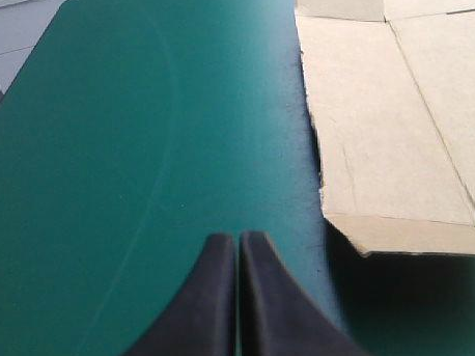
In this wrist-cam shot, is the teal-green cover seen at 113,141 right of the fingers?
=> No
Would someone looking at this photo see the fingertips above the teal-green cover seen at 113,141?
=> No
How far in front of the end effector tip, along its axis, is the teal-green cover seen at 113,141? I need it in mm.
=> 330 mm
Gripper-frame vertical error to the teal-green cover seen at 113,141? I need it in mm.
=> Down 97 mm
